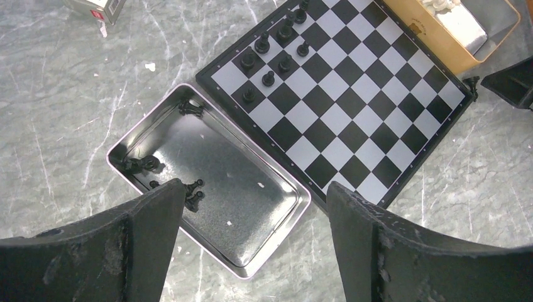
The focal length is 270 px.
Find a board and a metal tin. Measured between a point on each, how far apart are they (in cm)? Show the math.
Board: pixel (354, 114), depth: about 35.4 cm
Metal tin: pixel (254, 204), depth: about 32.9 cm
Difference across the image: about 17.1 cm
Depth difference = 35.4 - 32.9 = 2.5 cm
Total distance = sqrt(difference across the image^2 + depth difference^2) = sqrt(17.1^2 + 2.5^2) = 17.3 cm
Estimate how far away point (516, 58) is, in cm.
43.9
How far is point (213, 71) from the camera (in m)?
0.331
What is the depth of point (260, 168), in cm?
33.6
